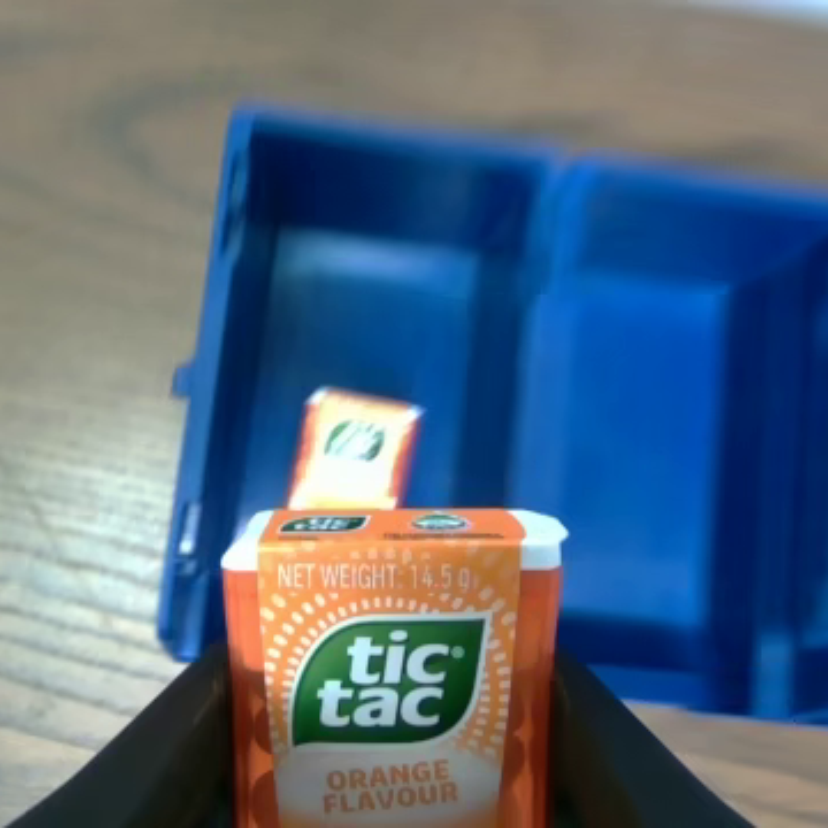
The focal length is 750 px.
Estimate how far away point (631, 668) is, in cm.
26.7
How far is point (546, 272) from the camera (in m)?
0.213
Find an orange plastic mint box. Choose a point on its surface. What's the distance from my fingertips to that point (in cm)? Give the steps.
Where the fingertips would meet: at (379, 692), depth ≈ 9.6 cm
Orange plastic mint box: at (389, 606), depth ≈ 7.1 cm
Forward = object depth - fingertip depth = 7.1 - 9.6 = -2.5 cm
Right of the fingertips ≈ 0.1 cm
Down from the fingertips ≈ -1.8 cm
Distance = sqrt(forward^2 + right^2 + down^2) = sqrt((-2.5)^2 + 0.1^2 + (-1.8)^2) = 3.1 cm
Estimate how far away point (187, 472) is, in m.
0.199
